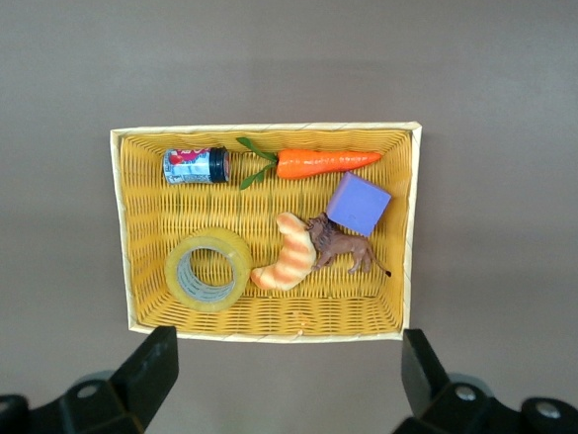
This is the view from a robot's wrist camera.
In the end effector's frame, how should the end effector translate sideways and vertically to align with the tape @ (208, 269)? Shift 0.149 metres to the left and 0.093 metres down.
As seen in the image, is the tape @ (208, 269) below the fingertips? No.
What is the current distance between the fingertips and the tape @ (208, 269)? My estimate: 0.436 metres.
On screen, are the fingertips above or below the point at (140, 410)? In the 2D image, the fingertips are above the point at (140, 410).
